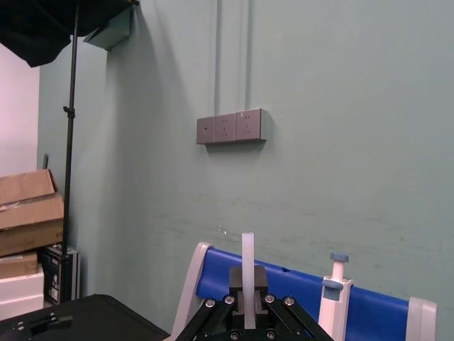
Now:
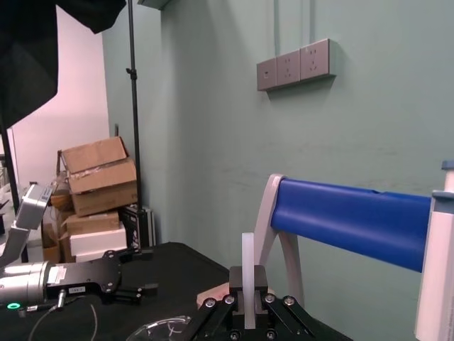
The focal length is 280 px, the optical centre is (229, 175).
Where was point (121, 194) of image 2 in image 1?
[44, 233]
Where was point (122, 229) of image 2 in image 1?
[40, 273]
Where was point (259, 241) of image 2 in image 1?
[184, 310]
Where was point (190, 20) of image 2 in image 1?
[136, 66]
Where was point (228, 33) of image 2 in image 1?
[172, 86]
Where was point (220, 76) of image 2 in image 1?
[163, 124]
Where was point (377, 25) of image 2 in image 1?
[299, 104]
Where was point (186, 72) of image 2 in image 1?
[128, 114]
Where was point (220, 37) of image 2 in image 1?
[164, 87]
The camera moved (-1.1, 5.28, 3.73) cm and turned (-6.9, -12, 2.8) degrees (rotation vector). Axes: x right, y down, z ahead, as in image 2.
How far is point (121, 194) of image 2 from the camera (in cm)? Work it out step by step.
Same point in image 1: (44, 233)
Lens distortion: small
Corrected for the turn = (44, 233) rotated by (6.9, 12, -2.8) degrees = (123, 201)
Parallax in y = 201 - 194 = 7 px, too small to triangulate
Estimated depth ≈ 181.9 cm
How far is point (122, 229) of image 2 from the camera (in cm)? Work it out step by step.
Same point in image 1: (40, 273)
Lens distortion: small
Corrected for the turn = (40, 273) rotated by (6.9, 12, -2.8) degrees = (124, 235)
Parallax in y = 235 - 229 = 6 px, too small to triangulate
Estimated depth ≈ 173.0 cm
